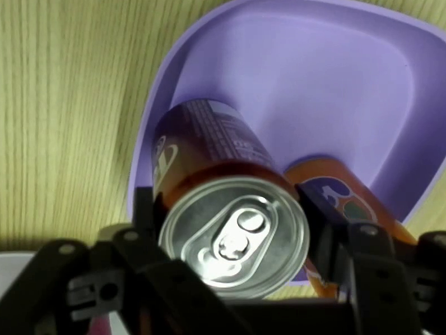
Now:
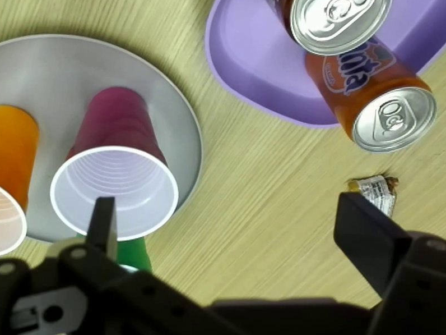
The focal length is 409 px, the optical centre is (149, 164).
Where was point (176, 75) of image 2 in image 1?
hidden
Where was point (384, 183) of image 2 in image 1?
hidden
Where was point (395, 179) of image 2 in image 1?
hidden
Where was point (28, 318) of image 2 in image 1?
on the gripper
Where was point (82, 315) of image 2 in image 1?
on the gripper
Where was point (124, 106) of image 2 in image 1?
hidden
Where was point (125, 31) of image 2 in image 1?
[48, 228]
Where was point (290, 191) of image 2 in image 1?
out of view
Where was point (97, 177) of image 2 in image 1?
out of view
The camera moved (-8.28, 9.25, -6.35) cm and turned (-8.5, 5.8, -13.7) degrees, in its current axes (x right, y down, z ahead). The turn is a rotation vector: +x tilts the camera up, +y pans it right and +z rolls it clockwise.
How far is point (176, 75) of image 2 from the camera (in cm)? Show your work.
Same point in image 1: hidden, so can't triangulate
Estimated depth ≈ 37.0 cm
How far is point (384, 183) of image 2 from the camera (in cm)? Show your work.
Same point in image 1: hidden, so can't triangulate
Estimated depth ≈ 44.1 cm
